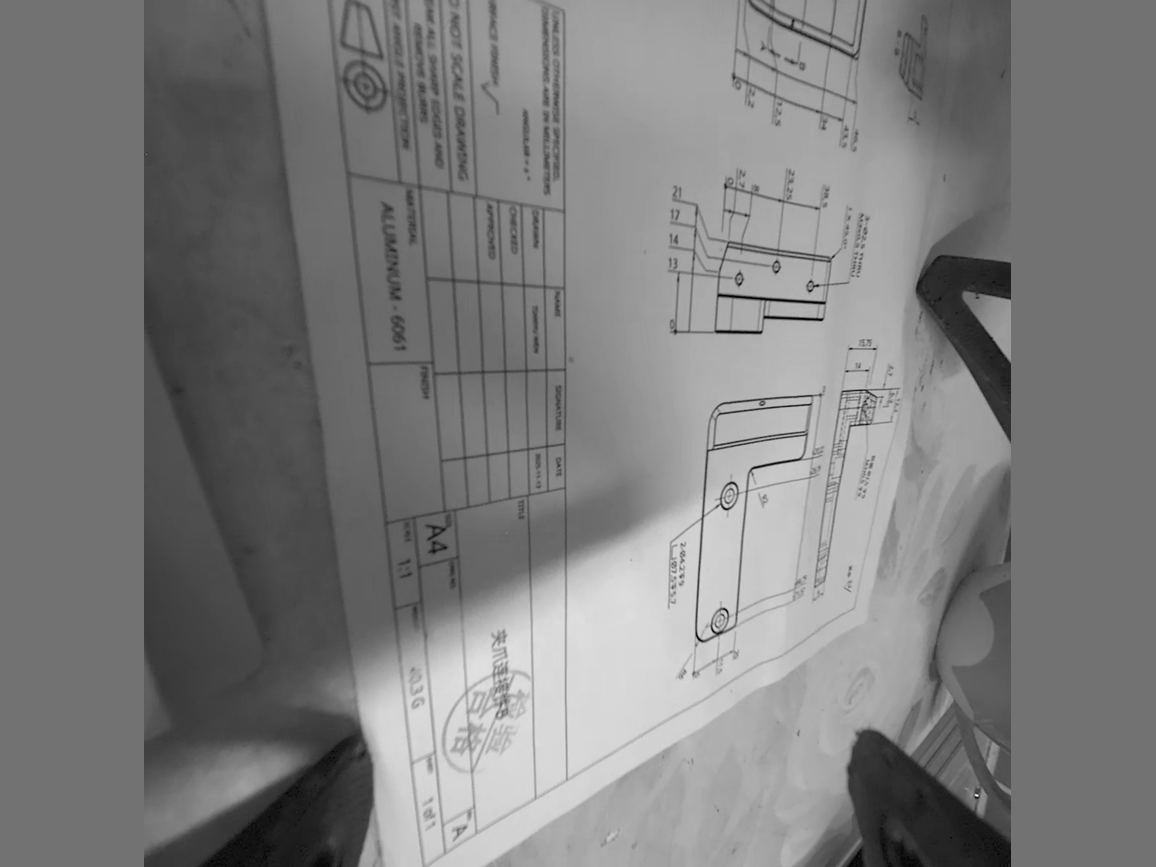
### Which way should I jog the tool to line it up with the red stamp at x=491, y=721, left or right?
Left.

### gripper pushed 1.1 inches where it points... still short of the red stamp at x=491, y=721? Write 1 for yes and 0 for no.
0

